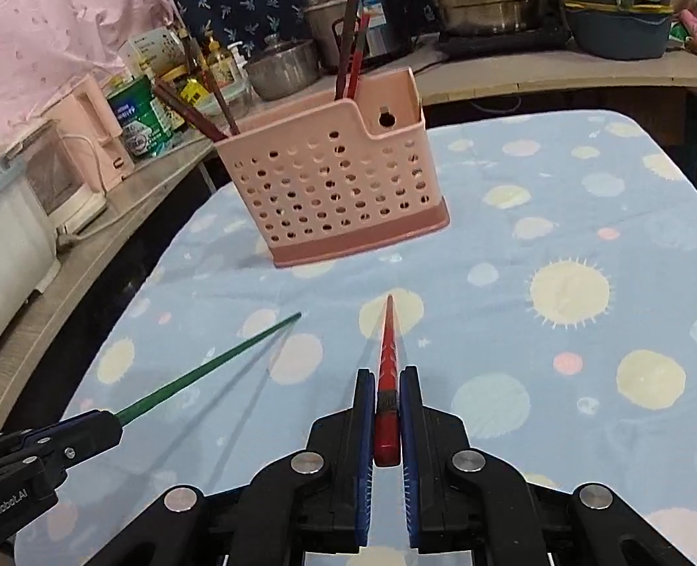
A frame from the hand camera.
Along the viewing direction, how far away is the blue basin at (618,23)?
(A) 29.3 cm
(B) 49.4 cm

B

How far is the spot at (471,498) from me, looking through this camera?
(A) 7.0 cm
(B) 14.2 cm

A

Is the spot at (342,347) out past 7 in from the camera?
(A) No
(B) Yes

B

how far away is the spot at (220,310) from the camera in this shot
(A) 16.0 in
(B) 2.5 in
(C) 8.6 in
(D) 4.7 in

A

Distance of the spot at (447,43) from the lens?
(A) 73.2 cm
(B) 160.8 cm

A

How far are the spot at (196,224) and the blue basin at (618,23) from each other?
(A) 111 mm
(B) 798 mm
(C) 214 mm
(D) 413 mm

B

